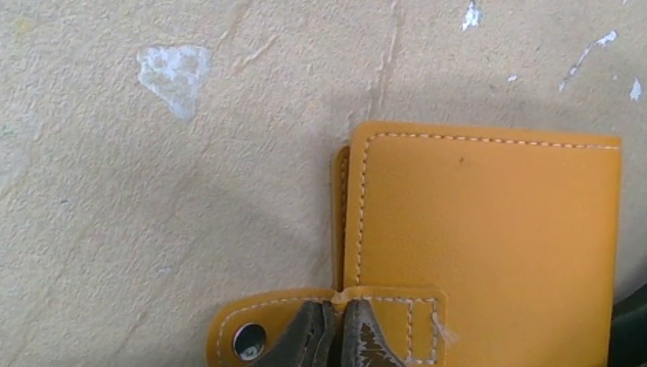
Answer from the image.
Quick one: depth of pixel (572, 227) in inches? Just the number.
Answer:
5.8
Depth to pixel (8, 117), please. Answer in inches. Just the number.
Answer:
5.2
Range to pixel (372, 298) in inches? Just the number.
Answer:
5.7
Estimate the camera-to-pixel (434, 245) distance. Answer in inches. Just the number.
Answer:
5.7
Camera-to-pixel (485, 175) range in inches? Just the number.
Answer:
5.7
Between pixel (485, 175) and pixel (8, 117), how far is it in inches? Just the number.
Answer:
4.3
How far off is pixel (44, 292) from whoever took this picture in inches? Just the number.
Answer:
5.3
